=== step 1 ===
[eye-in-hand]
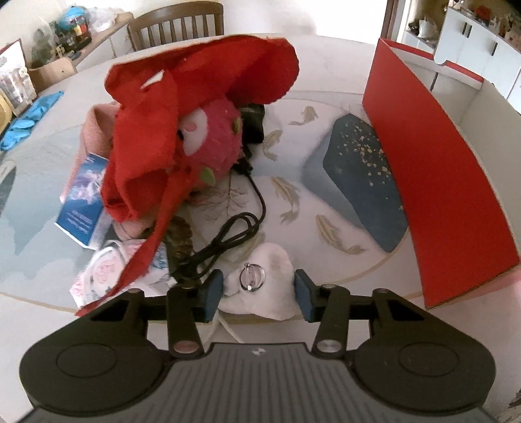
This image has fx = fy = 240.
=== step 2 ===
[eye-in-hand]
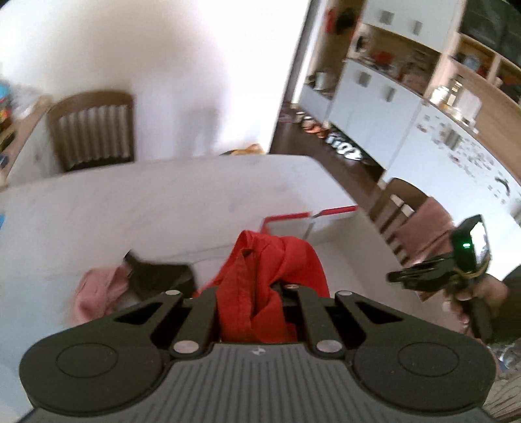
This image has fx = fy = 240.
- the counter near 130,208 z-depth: 47.3cm
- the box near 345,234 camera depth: 49.0cm
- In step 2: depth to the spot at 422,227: 70.5cm
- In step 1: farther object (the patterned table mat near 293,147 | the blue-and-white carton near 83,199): the patterned table mat
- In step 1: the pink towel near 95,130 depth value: 19.0cm
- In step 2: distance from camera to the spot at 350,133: 232.8cm
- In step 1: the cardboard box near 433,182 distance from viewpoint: 15.2cm
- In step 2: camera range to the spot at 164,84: 99.5cm
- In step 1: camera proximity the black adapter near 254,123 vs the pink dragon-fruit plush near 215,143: the pink dragon-fruit plush
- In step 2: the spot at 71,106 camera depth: 76.6cm
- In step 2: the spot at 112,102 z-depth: 86.4cm
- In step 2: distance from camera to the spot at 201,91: 111.3cm
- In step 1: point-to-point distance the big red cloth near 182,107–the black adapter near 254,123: 11.7cm
